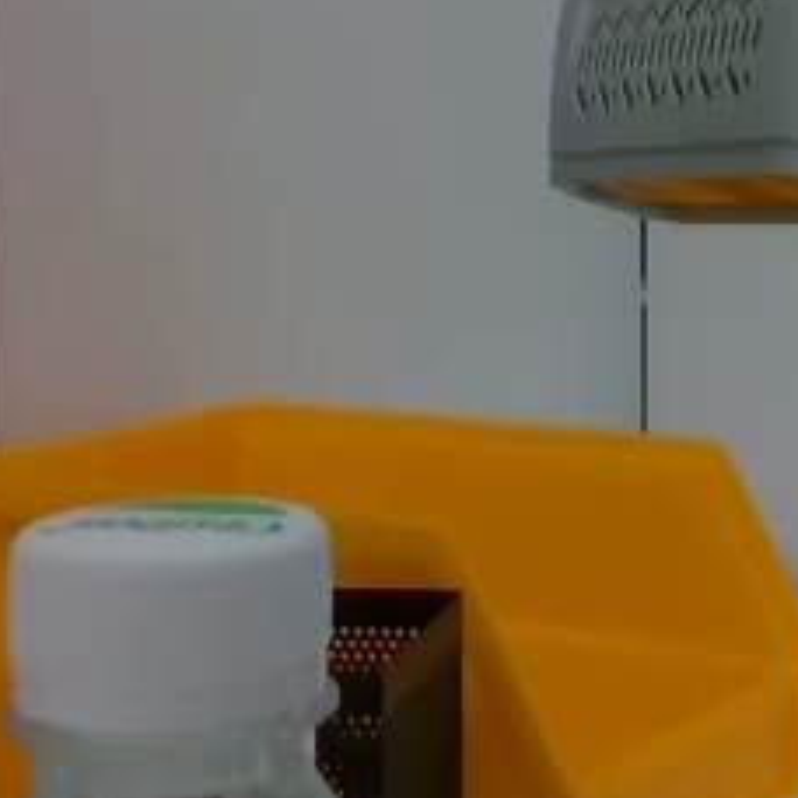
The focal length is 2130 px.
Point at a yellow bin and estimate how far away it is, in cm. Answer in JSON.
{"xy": [645, 666], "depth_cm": 61.7}
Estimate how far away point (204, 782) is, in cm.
20.3
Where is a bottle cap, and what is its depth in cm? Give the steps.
Location: (166, 614)
Edges: (12, 616), (330, 616)
Apparent size = 330 - 12 = 318 px
Actual size ≈ 3.1 cm
Depth = focal length * actual size / apparent size = 2130 * 3.1 / 318 = 20.8 cm
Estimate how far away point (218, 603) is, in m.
0.203
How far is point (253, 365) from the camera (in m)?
0.748
